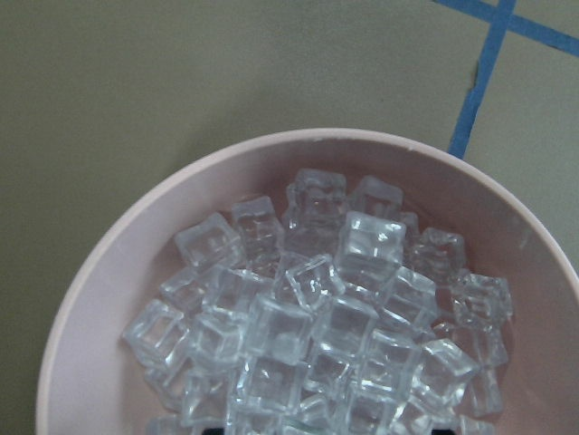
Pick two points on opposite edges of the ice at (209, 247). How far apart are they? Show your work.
Physical span ≈ 2.7 cm
Endpoints: (184, 260), (237, 234)
Span in pixels = √((237 − 184)² + (260 − 234)²) = 59 px
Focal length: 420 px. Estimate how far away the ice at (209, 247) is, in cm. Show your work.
Distance = focal length × physical span / span in pixels = 420 × 2.7 / 59 = 19.2 cm
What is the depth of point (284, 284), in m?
0.19
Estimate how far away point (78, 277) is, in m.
0.14
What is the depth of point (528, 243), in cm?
15.5
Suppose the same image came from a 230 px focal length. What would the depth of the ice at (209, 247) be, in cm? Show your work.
Distance = focal length × physical span / span in pixels = 230 × 2.7 / 59 = 10.5 cm
